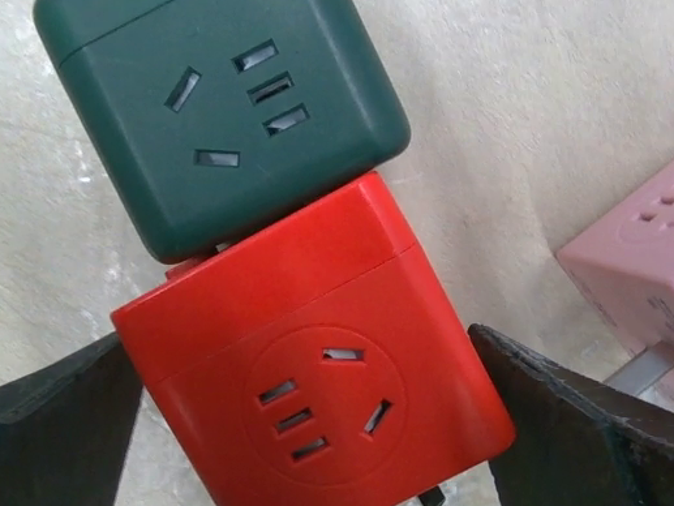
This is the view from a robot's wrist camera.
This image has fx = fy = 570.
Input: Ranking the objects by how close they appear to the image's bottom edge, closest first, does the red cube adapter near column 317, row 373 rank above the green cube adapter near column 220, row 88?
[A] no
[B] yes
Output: [B] yes
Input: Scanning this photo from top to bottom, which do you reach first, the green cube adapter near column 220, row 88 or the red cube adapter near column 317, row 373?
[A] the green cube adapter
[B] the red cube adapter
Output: [A] the green cube adapter
